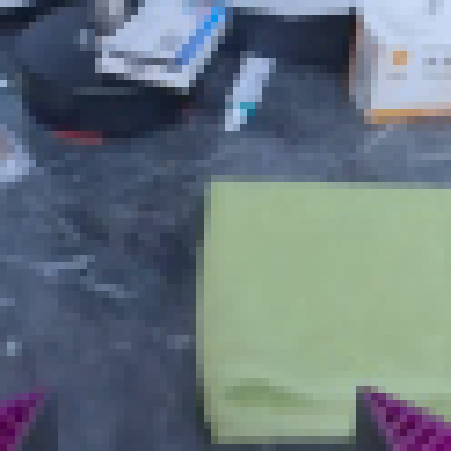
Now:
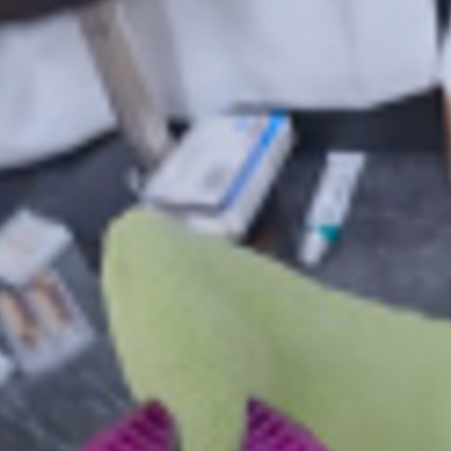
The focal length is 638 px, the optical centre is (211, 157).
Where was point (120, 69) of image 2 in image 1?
out of view
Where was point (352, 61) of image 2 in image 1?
out of view
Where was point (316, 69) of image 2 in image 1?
out of view
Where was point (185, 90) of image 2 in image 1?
out of view
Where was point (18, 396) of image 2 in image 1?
out of view
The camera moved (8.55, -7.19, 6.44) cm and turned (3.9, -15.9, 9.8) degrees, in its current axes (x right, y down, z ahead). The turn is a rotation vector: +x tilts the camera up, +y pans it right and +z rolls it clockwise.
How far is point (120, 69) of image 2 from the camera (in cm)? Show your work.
Match in image 1: out of view, so can't triangulate
Depth by eye: about 41.9 cm
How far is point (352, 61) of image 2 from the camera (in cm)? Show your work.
Match in image 1: out of view, so can't triangulate
Depth by eye: about 43.2 cm
